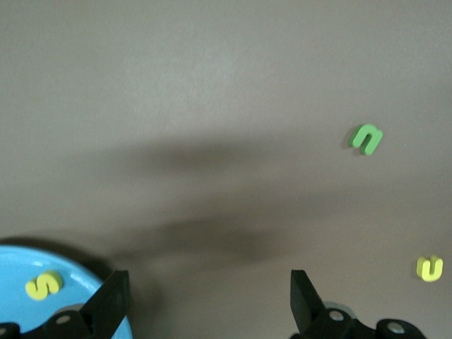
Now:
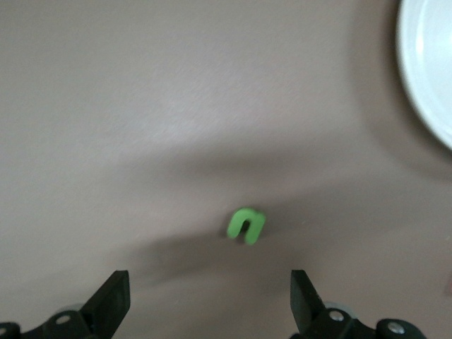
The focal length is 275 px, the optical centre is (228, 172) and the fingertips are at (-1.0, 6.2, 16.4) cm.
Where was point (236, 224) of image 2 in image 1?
[359, 137]
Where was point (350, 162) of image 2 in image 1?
out of view
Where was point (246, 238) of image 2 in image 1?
[365, 149]
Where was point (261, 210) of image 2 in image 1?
[377, 129]
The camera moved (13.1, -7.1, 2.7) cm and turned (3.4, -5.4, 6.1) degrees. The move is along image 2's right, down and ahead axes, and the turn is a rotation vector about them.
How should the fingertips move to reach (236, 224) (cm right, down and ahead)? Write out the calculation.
Match in image 1: (359, 137)
Lens distortion: small
Corrected for the turn = (359, 137) rotated by (-3.4, 5.4, -6.1) degrees = (387, 136)
Shift in x = 387 - 236 = 151 px
Pixels from centre = 387 - 228 = 159 px
Depth = (focal length · move right - pixels from centre · move ahead) / shift = (275 · 13.1 - 159 · 2.7) / 151 = (3602.5 - 429.3) / 151 = 3173.2 / 151 = 21.0 cm
Right of the camera = (x - centre x) · depth / focal length = (236 - 228) · 21.0 / 275 = 0.6 cm
Down from the camera = (y - centre y) · depth / focal length = (224 - 172) · 21.0 / 275 = 4.0 cm
From the fingertips = (right, down, depth) - fingertips = (0.6, 4.0, 21.0) - (-1.0, 6.2, 16.4) = (1.6, -2.2, 4.6) cm
Would the fingertips close on that exact spot? no
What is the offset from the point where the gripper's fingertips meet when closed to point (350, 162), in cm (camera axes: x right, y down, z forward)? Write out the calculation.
Match in image 1: out of view, so can't triangulate
Depth by eye ≈ 20.7 cm
Right of the camera = (x - centre x) · depth / focal length = (350 - 228) · 20.7 / 275 = 9.2 cm
Down from the camera = (y - centre y) · depth / focal length = (162 - 172) · 20.7 / 275 = -0.8 cm
From the fingertips = (right, down, depth) - fingertips = (9.2, -0.8, 20.7) - (-1.0, 6.2, 16.4) = (10.2, -7.0, 4.3) cm
Would the fingertips close on that exact spot? no
